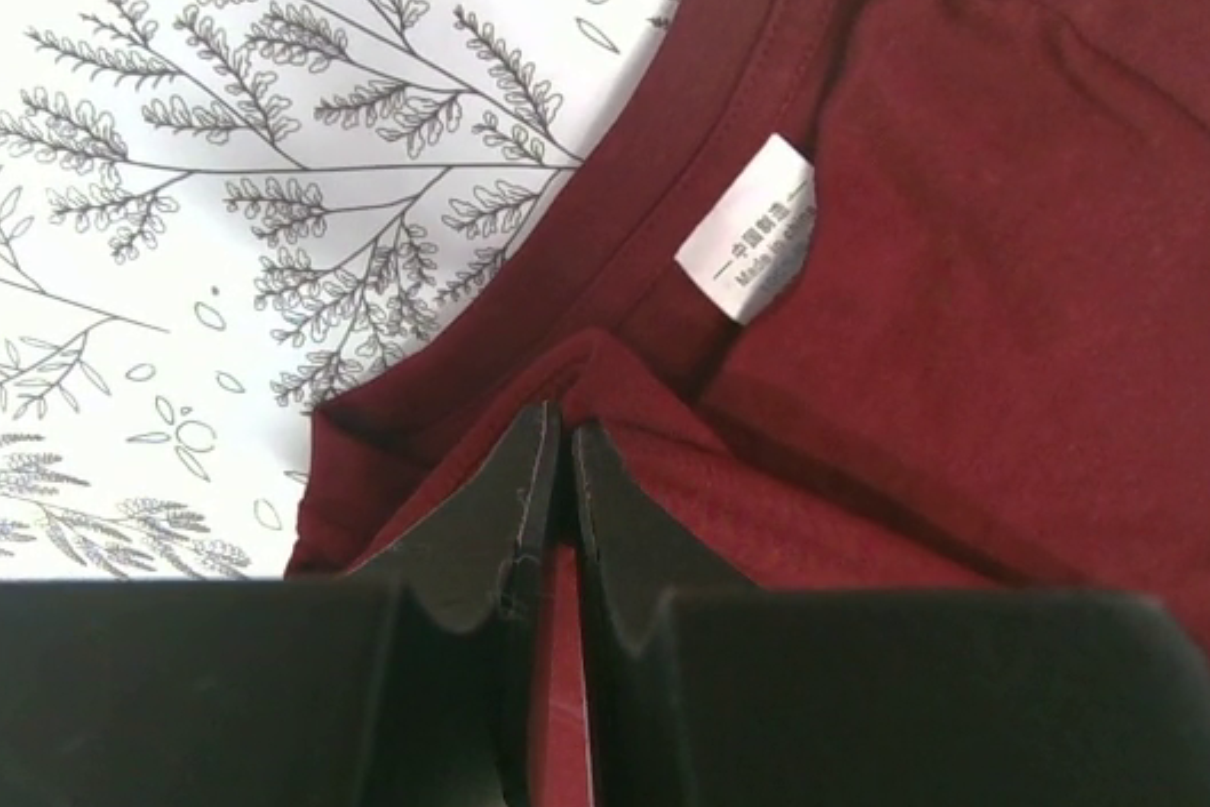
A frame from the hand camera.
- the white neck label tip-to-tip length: 0.031 meters
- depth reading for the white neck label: 0.173 meters
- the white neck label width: 0.021 meters
